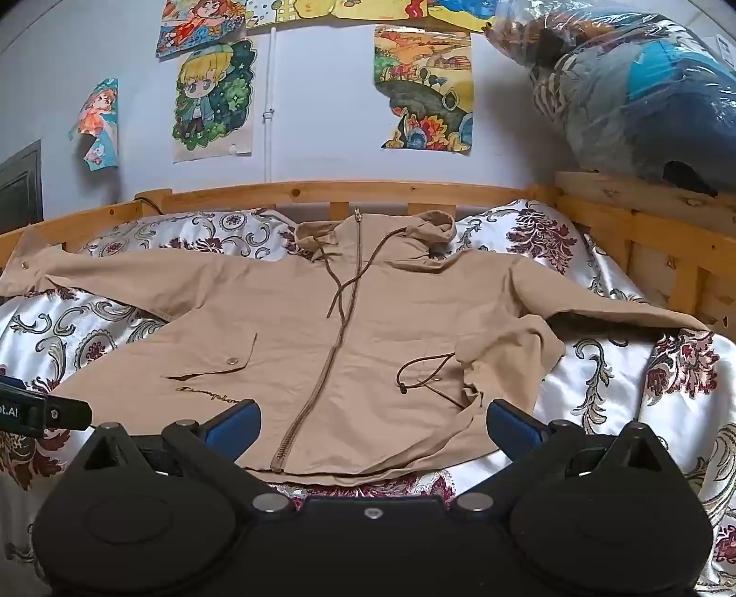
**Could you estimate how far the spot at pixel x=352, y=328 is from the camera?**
51.1 centimeters

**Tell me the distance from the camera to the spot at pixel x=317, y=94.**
81.4 centimeters

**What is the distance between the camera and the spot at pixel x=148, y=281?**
50.9 centimeters

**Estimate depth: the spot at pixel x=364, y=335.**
48.8 centimeters

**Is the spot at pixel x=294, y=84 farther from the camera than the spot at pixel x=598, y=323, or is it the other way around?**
the spot at pixel x=294, y=84

